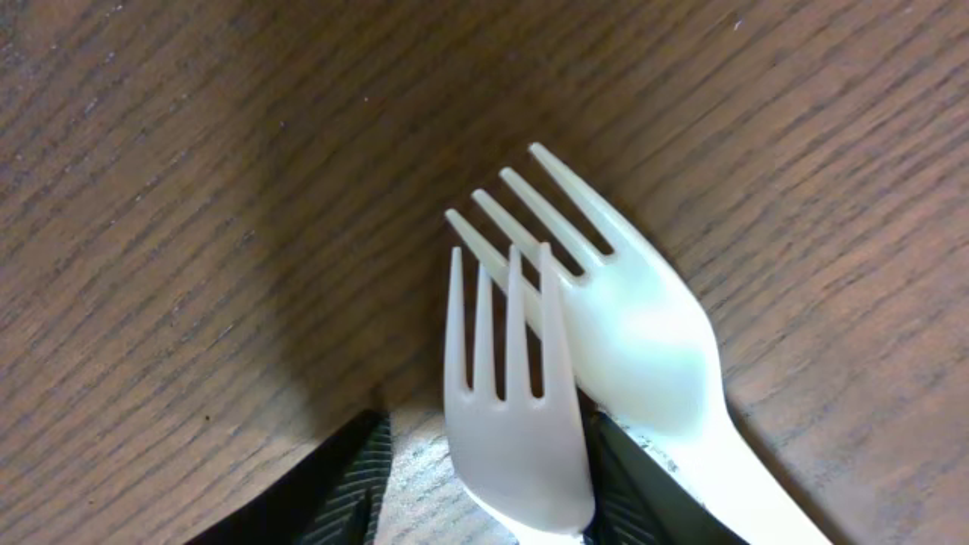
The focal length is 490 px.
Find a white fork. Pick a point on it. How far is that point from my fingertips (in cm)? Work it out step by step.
Where the fingertips would meet: pixel (479, 450), depth ≈ 9.5 cm
White fork: pixel (517, 444), depth ≈ 8.3 cm
Forward = object depth - fingertip depth = 8.3 - 9.5 = -1.2 cm
Right of the fingertips ≈ 0.6 cm
Down from the fingertips ≈ -0.5 cm
Straight-line distance = √(forward² + right² + down²) = √((-1.2)² + 0.6² + (-0.5)²) = 1.4 cm
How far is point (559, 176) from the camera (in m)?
0.082
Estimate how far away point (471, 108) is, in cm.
8.0
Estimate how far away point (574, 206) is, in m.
0.081
